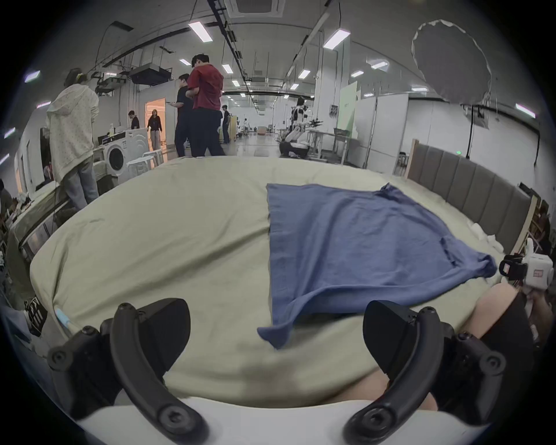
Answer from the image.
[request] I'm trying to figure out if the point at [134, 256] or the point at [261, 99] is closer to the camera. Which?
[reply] The point at [134, 256].
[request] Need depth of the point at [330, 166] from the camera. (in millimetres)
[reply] 983 millimeters.
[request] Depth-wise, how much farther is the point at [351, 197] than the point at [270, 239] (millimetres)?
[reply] 190 millimeters.
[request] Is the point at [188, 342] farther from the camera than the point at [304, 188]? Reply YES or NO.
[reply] NO.
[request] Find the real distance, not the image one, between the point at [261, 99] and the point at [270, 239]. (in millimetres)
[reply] 8247 millimeters.
